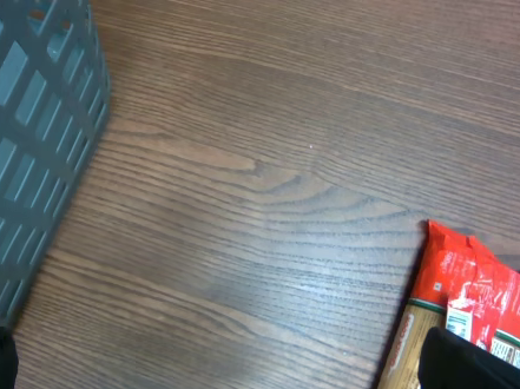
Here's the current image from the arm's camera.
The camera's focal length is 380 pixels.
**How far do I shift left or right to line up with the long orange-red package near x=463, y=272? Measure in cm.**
Close to 18.2 centimetres to the right.

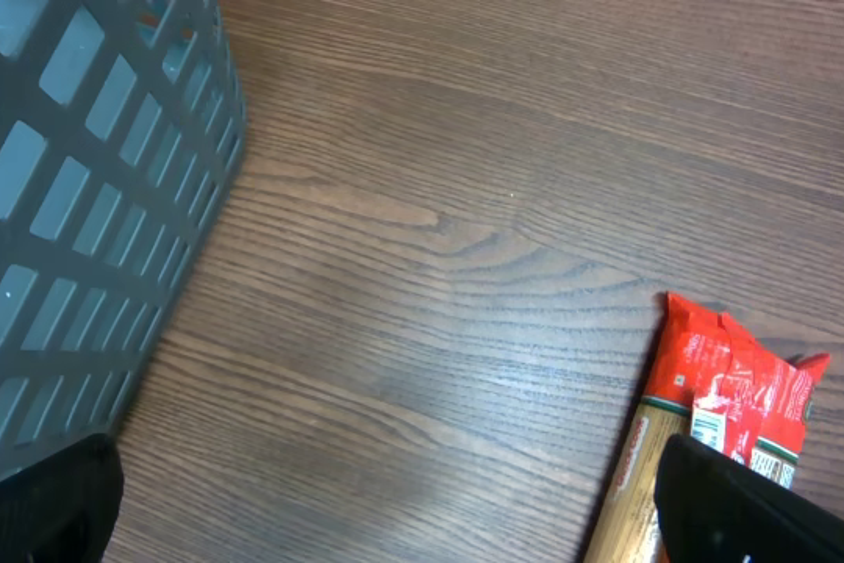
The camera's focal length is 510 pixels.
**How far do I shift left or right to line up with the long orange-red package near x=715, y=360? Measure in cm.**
Close to 18.2 centimetres to the right.

